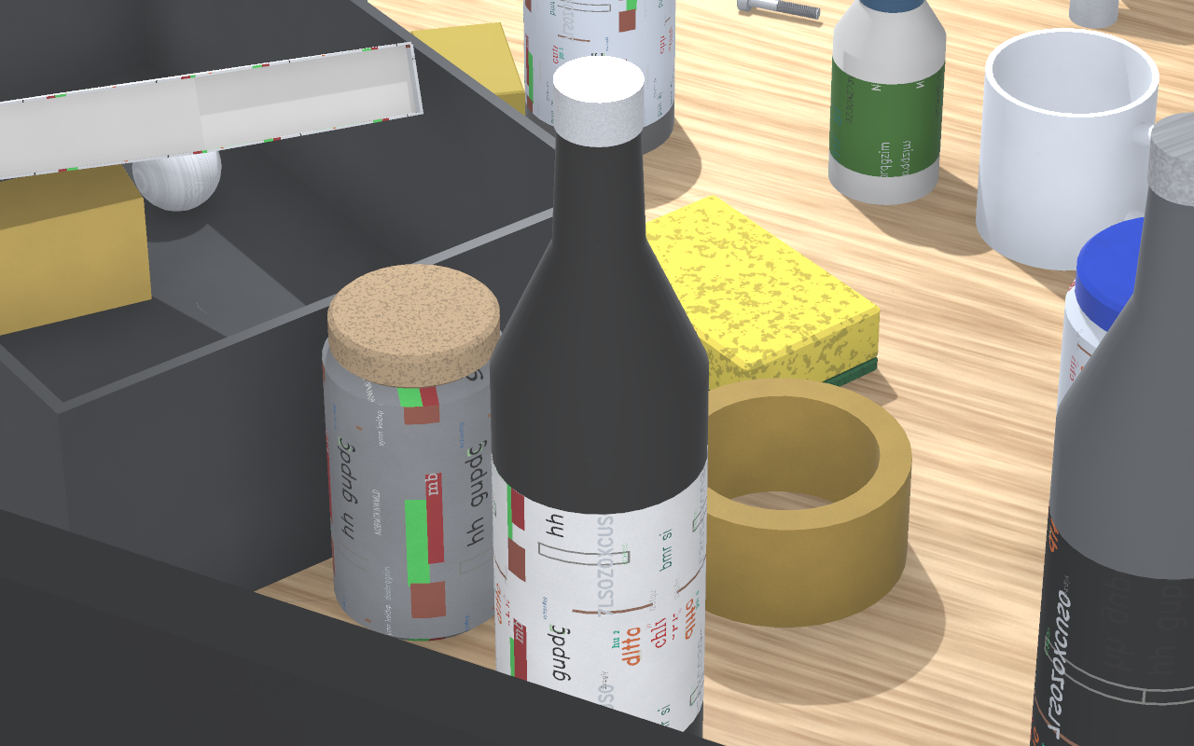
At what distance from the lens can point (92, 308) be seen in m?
1.711

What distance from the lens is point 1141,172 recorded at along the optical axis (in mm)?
1733

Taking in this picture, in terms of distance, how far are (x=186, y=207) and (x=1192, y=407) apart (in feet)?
2.009

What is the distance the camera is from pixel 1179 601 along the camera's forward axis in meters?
1.328

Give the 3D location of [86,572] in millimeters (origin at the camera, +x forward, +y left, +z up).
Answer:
(845, 110, -43)

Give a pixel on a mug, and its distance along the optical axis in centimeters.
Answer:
(1062, 143), 170.6 centimeters

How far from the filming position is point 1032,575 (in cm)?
156.6

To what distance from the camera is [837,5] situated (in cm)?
193.6

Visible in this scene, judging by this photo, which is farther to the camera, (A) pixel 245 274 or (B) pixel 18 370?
(A) pixel 245 274

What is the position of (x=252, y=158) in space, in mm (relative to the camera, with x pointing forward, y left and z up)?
(1817, 159, 99)

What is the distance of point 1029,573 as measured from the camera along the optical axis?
1567mm

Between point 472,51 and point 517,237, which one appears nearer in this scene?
point 517,237

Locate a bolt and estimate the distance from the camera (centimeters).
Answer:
(780,7), 192.2 centimeters

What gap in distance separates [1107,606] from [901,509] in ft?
0.705

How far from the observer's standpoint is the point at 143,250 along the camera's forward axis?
1706 millimetres

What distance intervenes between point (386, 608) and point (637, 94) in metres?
0.307

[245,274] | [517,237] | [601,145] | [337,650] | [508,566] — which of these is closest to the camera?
[337,650]

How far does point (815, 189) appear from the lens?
179.9cm

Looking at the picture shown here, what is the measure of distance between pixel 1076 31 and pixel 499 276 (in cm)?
34.1
